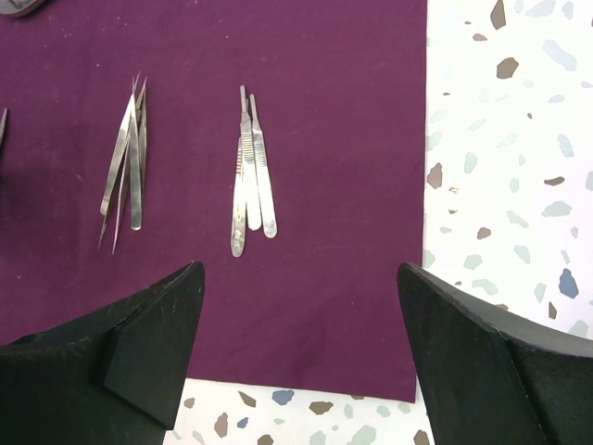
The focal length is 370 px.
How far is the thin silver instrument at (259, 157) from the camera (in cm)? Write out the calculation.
Real size ≈ 12.4 cm
Opposite edges: (251, 94), (271, 238)
Size in pixels = √((271 − 251)² + (238 − 94)²) = 145 px
Distance from the camera = focal length × real size ÷ size in pixels = 370 × 12.4 ÷ 145 = 31.6 cm
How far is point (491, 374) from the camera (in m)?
0.075
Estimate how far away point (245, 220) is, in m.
0.308
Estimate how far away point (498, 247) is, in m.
0.275
